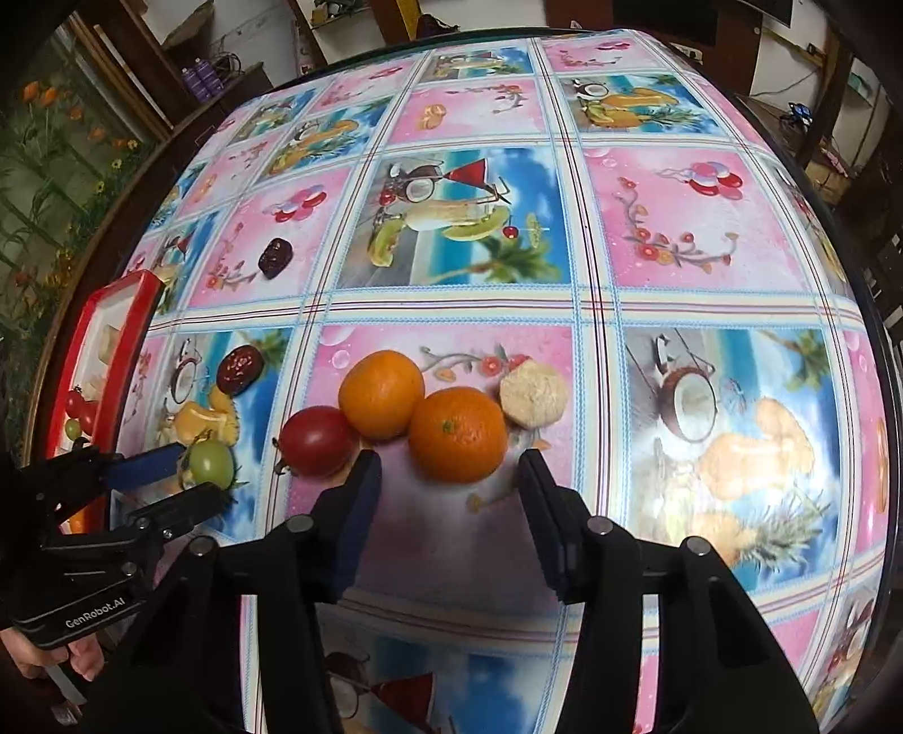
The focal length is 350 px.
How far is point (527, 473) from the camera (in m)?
0.105
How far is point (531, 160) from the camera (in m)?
0.191
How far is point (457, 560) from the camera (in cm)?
12.1
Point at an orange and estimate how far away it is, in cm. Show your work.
Position in the image: (381, 390)
Endpoints: (359, 432), (403, 354)
Size in pixels = √((403 − 359)² + (432 − 354)²) = 90 px
Real size ≈ 3.4 cm
Distance from the camera = focal length × real size ÷ size in pixels = 350 × 3.4 ÷ 90 = 13.2 cm
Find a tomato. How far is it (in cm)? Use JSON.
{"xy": [318, 439], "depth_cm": 12.6}
